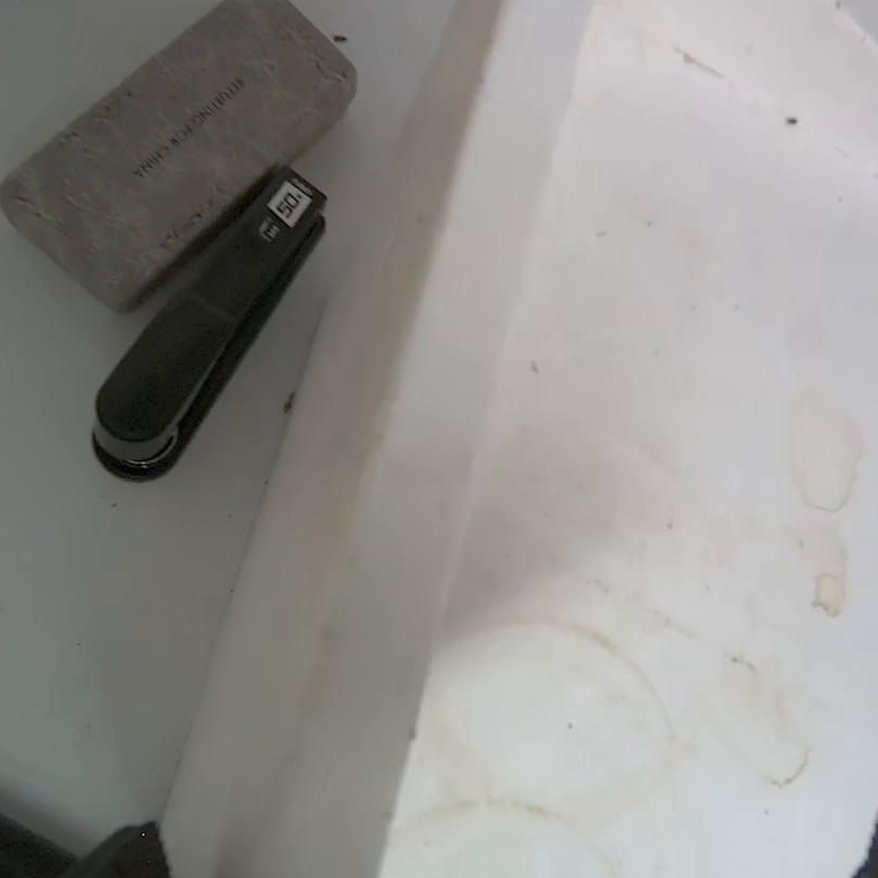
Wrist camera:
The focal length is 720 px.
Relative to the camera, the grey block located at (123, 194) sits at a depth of 31 centimeters.
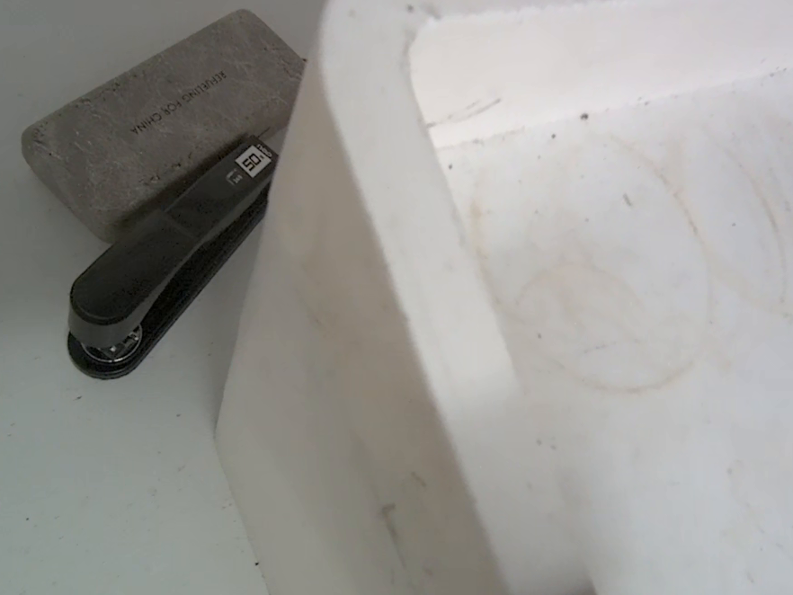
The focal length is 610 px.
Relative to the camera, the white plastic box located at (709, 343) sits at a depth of 14 centimeters.
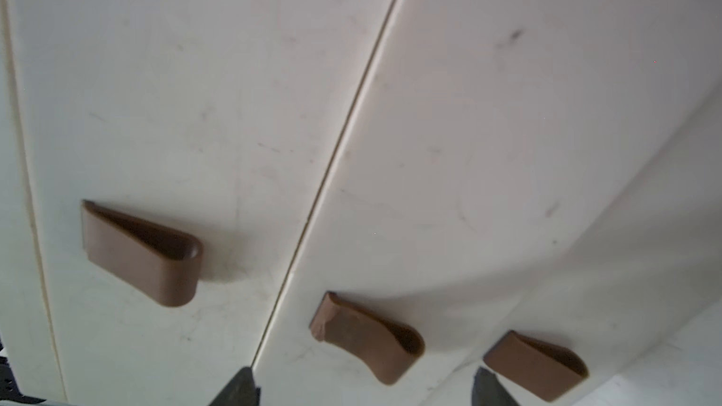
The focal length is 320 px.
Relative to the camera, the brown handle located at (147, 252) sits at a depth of 9 centimeters.
